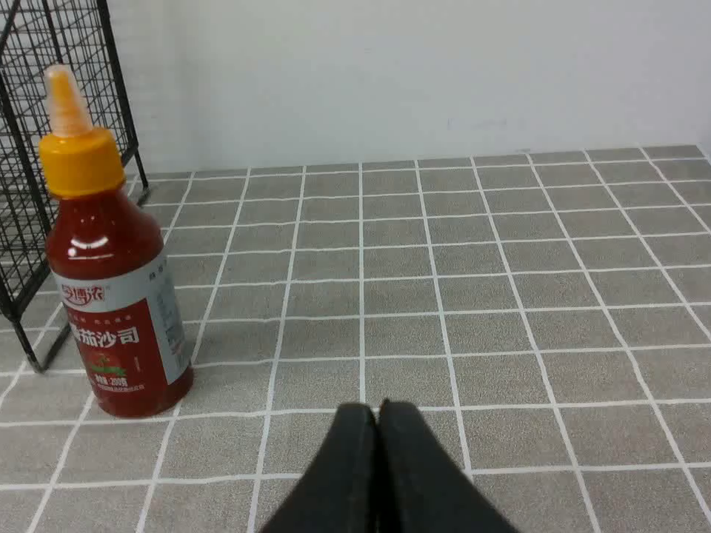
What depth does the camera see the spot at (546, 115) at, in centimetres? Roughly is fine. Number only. 57
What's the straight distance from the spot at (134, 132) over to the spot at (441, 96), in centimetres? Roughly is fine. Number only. 25
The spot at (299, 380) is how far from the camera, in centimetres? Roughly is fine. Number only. 37
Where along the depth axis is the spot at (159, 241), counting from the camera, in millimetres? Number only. 322
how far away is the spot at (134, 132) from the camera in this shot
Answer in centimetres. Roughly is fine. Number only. 55
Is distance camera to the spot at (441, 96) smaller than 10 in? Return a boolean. false
